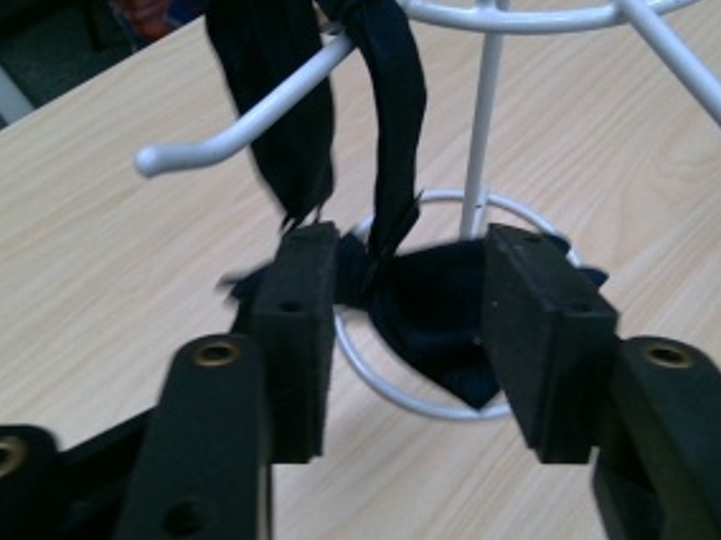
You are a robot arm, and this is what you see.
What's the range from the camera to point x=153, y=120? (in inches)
around 14.8 inches
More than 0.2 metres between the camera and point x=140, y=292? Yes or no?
yes
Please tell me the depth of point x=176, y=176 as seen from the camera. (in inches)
around 13.7 inches
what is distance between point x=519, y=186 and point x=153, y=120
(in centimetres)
around 24.7 centimetres
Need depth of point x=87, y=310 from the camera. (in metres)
around 0.302 metres
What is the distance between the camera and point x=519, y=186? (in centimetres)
around 33.1 centimetres
